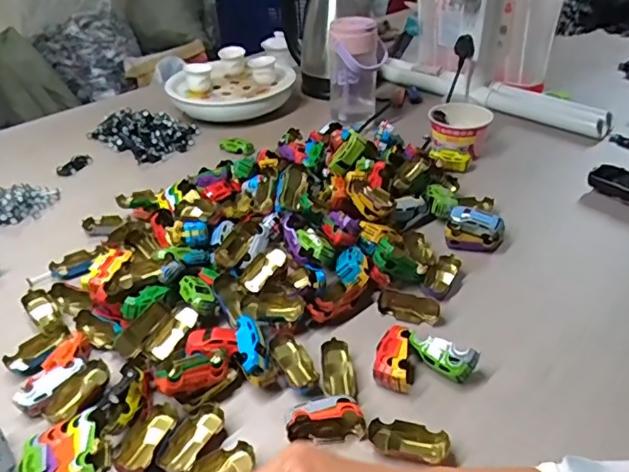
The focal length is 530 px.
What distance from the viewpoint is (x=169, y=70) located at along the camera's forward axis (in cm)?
165.1

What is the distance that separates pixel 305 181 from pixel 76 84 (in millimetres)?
1936

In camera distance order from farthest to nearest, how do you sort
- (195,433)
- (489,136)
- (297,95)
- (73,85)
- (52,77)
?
(73,85) > (52,77) > (297,95) > (489,136) > (195,433)

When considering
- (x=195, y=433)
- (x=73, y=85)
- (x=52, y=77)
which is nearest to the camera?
(x=195, y=433)

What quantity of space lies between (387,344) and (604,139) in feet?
1.75

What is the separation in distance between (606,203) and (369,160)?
311 mm

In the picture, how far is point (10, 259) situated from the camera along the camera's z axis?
0.67 metres

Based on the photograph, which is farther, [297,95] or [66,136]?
[297,95]

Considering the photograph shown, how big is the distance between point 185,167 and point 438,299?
49.5 cm

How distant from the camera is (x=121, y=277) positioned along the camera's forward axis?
591mm

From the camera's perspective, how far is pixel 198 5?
2443 millimetres

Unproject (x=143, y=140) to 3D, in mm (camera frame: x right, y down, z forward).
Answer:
(-300, -168, 923)

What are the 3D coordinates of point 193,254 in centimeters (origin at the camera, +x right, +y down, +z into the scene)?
(-14.1, 2.2, 60.9)

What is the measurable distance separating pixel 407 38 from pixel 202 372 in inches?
39.27

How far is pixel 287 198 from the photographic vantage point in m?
0.68

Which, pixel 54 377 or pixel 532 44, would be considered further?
pixel 532 44

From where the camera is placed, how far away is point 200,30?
248.2cm

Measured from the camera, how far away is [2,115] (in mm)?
1924

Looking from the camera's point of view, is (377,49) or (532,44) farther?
(532,44)

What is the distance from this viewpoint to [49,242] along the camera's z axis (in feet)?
2.31

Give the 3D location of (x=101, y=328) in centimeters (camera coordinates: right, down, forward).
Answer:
(-22.8, 9.9, 56.2)

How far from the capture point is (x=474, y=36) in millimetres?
913

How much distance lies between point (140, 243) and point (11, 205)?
25.3 centimetres
